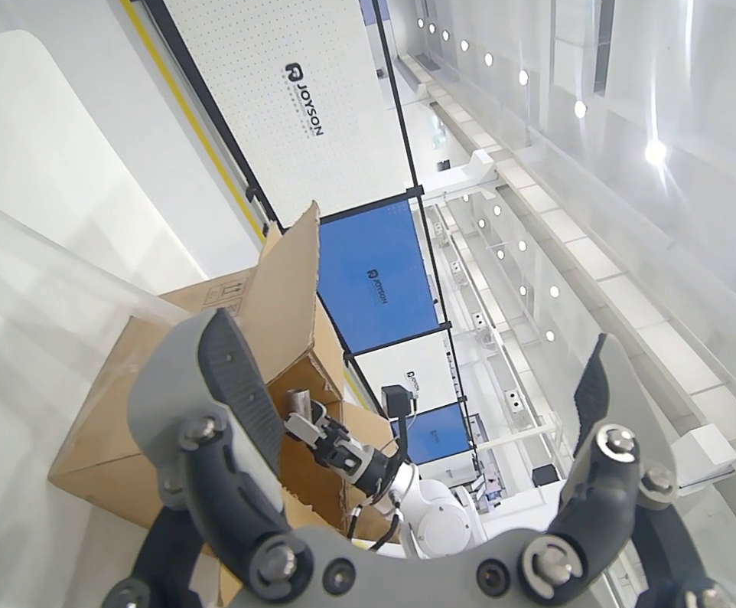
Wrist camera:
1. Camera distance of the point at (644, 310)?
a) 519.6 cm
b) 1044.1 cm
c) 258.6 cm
a
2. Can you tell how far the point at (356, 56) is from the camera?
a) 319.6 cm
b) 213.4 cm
b
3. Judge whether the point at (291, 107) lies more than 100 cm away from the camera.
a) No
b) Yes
b
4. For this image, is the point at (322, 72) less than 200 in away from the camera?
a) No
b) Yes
b
